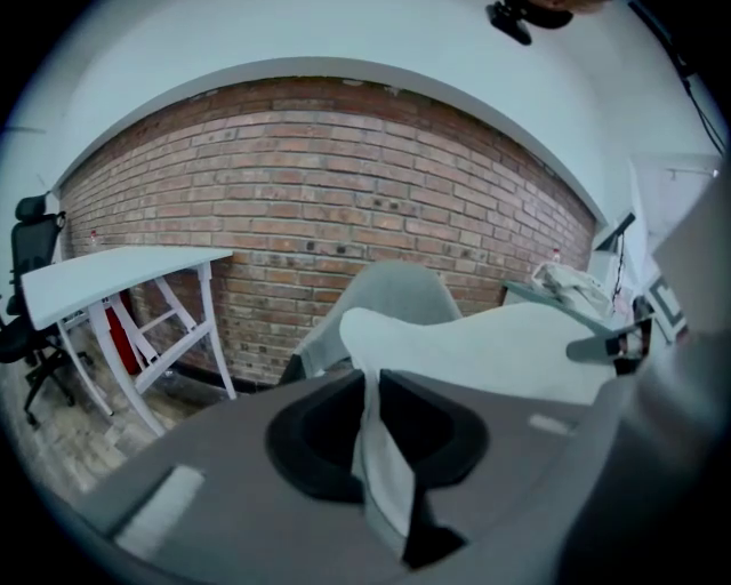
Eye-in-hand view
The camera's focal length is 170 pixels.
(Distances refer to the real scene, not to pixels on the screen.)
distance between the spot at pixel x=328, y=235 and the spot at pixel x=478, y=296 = 710 mm.
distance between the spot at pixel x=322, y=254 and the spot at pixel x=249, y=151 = 475 mm.
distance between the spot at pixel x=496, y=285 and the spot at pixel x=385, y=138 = 799 mm.
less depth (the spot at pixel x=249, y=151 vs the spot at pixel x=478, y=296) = The spot at pixel x=249, y=151.
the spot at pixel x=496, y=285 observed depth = 731 mm.
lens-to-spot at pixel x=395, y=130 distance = 487 mm.
